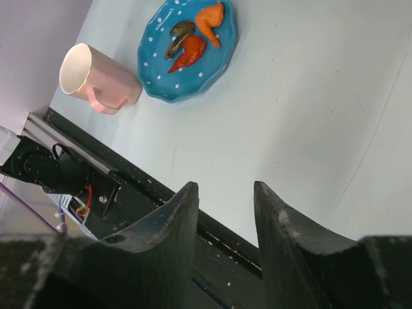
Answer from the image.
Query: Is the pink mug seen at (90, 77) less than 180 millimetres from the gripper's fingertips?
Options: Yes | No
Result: No
